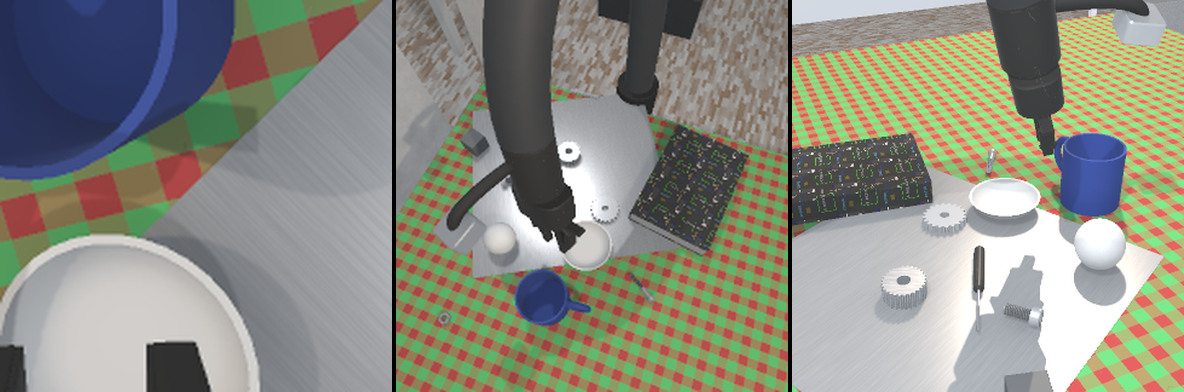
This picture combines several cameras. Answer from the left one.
The mug at column 38, row 13 and the bowl at column 100, row 353 sit about twelve centimetres from each other.
In camera coordinates, the mug at column 38, row 13 has a depth of twenty-four centimetres.
The camera depth at pixel column 6, row 98 is twenty-two centimetres.
From the viewpoint of this photo, the bowl at column 100, row 353 is twenty-six centimetres away.
